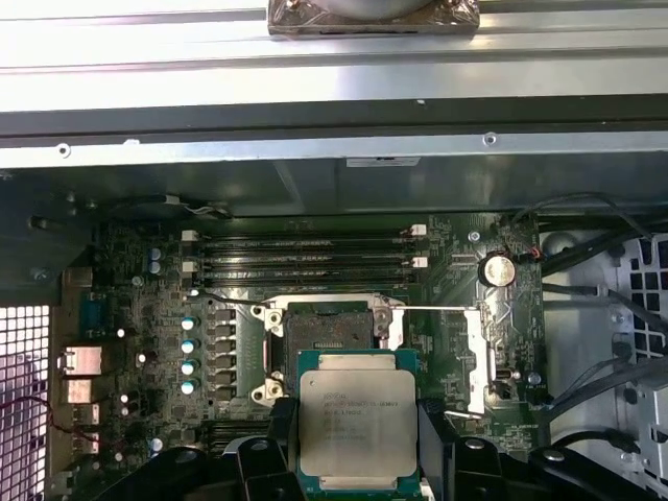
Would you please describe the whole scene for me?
The view looks down into an open computer case with a motherboard fitted inside. Black gripper fingers hold a processor with a silvery metal top near the open socket, with memory slots beyond it. Black cables run along the right side, and bright metal rails cross the top of the view.
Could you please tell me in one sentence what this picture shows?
A black gripper is holding a computer processor over the open socket of a motherboard inside a metal case.
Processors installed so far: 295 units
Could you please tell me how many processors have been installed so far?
295 units
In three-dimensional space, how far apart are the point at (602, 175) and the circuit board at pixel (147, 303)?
Approx. 27.7 centimetres.
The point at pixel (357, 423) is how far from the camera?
Approx. 15.1 centimetres.
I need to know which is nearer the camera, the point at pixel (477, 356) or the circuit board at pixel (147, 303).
The point at pixel (477, 356).
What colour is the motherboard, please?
Dark green
